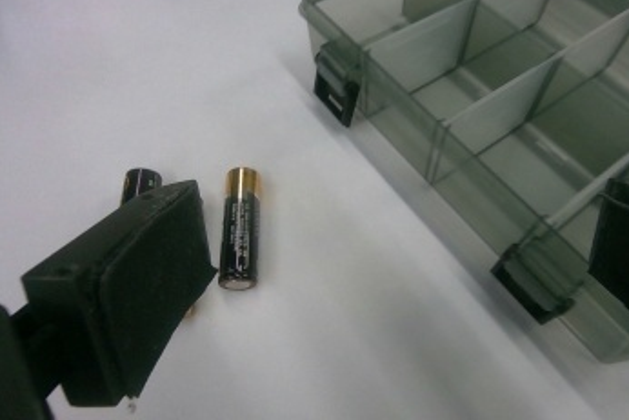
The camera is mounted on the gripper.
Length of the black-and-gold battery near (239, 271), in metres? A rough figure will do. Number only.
0.05
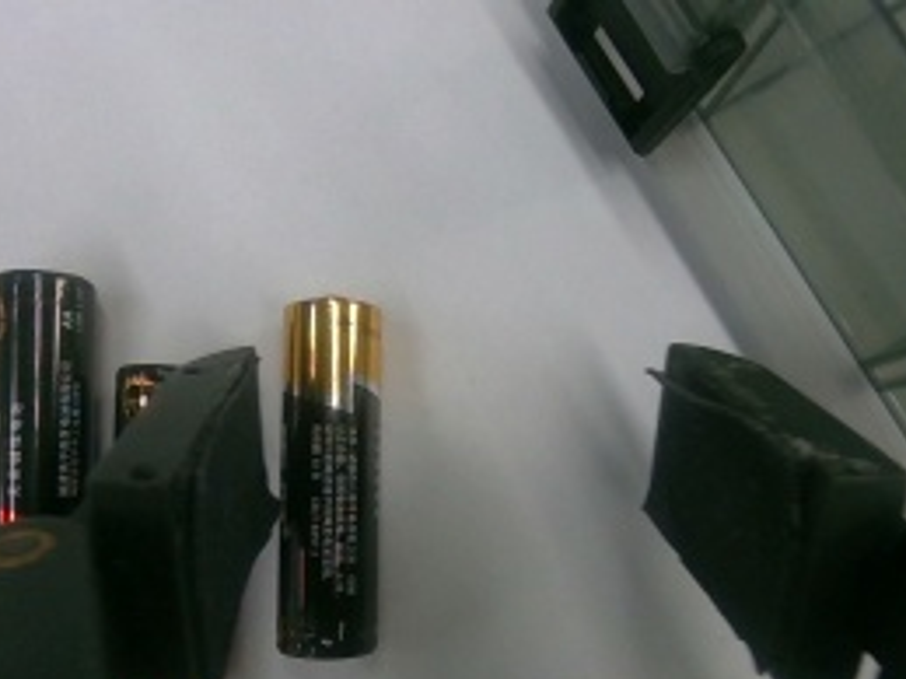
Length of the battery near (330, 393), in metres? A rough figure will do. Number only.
0.05
